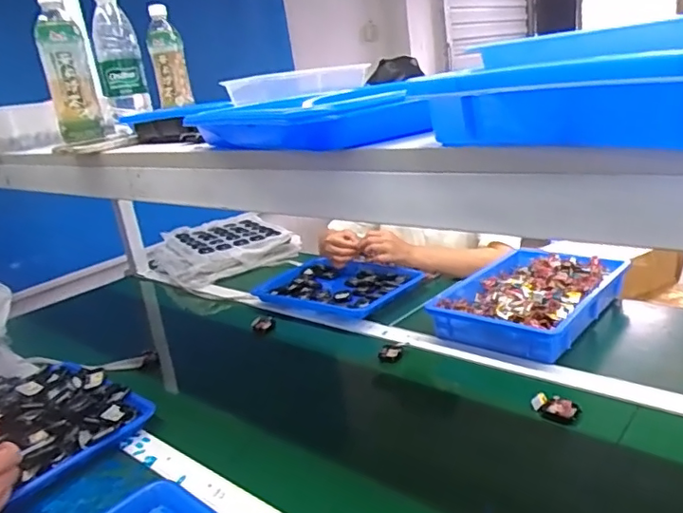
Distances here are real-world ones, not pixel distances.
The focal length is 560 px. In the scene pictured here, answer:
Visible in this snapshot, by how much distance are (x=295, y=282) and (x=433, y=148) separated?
0.896m

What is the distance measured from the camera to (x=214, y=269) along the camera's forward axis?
1.393 m

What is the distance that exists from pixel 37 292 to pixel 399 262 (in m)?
1.348

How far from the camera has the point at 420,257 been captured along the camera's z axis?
1.183 metres

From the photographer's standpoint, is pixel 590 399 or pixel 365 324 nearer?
pixel 590 399

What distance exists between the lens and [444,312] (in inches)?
37.07

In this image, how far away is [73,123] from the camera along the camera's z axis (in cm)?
82.2

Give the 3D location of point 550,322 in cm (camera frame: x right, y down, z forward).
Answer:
(32.5, 10.2, 85.1)

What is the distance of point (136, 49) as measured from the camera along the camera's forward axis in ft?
2.836

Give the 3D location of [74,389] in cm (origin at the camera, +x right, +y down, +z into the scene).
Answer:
(-42.4, 21.1, 91.8)

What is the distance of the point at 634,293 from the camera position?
233.2 centimetres

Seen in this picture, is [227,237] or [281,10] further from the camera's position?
[281,10]

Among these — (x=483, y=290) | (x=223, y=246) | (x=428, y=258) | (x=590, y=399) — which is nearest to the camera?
(x=590, y=399)

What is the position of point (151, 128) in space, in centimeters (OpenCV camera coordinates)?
(-22.1, -14.9, 66.2)

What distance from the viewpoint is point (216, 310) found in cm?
142.6

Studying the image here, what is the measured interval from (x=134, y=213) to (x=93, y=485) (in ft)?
2.850

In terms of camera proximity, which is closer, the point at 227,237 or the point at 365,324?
the point at 365,324

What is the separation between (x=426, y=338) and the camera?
973mm

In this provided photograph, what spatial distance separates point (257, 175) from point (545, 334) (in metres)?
0.538

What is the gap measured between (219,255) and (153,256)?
323 mm

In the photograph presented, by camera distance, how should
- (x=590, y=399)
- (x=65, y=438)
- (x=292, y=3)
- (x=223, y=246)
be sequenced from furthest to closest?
(x=292, y=3) > (x=223, y=246) > (x=65, y=438) > (x=590, y=399)

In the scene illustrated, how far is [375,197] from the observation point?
0.412m

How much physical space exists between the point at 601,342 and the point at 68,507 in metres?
0.836
